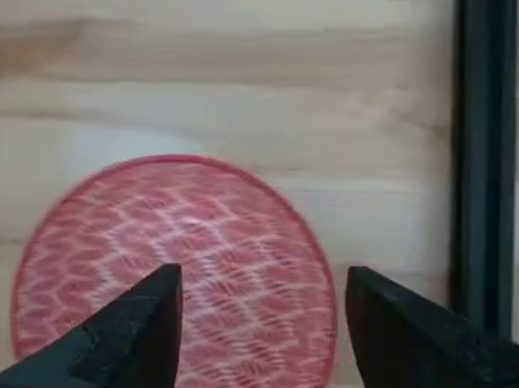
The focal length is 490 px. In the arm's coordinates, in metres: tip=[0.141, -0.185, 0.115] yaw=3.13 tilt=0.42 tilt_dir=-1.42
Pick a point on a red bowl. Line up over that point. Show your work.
Red bowl: at (242, 230)
Spot straight below the gripper: (264, 255)
Gap right in the picture: about -0.010 m
Gap up in the picture: about 0.012 m
Picture right, in the arm's axes = (cos(yaw), sin(yaw)) = (cos(3.13), sin(3.13)) = (-1.000, 0.012)
Picture up, in the arm's axes = (-sin(yaw), cos(yaw)) = (-0.012, -1.000)
Move = gap right * picture right + gap up * picture up = -0.010 * (-1.000, 0.012) + 0.012 * (-0.012, -1.000) = (0.010, -0.012) m
Target = tip + move = (0.141, -0.185) + (0.010, -0.012) = (0.151, -0.197) m
Length of the move = sqrt(0.010^2 + (-0.012)^2) = 0.016 m
Lined up already (within 0.02 m)? 0.016 < 0.02, so yes
